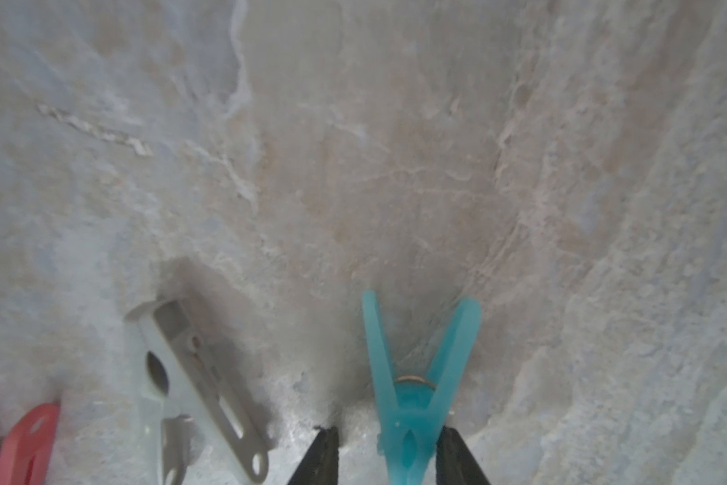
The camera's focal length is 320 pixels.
- the grey peg at (193, 392) left/right of gripper: Left
- delta to the teal clothespin at (413, 392) (gripper frame): 7 mm right / 18 mm up / 1 mm forward
- depth reading for the grey peg at (193, 392): 83 mm
